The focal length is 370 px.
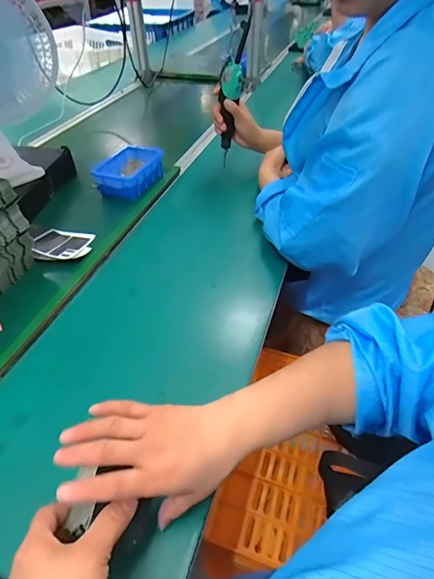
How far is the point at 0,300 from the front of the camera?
55.6cm

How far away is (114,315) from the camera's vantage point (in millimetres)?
564

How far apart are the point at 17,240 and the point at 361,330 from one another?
487 millimetres

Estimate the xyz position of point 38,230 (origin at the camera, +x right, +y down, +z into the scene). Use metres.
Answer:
(-0.316, -0.105, 0.656)

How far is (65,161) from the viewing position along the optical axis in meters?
0.802

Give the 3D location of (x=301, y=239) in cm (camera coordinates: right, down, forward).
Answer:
(12.9, -7.6, 56.6)

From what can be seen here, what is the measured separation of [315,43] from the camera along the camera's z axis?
3.814ft

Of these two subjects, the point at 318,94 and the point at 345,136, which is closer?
the point at 345,136

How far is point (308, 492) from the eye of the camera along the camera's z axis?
2.110 ft

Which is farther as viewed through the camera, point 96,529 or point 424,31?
point 424,31

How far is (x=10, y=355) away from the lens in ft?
1.596

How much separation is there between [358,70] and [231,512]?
2.255 ft

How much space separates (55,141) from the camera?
1.263 meters

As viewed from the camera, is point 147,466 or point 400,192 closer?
point 147,466

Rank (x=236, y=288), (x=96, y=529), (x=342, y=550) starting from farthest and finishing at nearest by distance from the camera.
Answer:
(x=236, y=288) → (x=96, y=529) → (x=342, y=550)

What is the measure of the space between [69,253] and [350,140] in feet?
1.505

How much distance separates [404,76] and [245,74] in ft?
3.002

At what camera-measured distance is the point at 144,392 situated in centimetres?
52.2

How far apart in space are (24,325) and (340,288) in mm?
547

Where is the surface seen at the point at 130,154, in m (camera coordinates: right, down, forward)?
(-0.190, -0.298, 0.818)

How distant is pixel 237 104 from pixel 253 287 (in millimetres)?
384

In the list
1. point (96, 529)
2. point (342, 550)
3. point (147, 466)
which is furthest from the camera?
point (147, 466)

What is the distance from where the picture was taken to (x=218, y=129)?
2.627ft
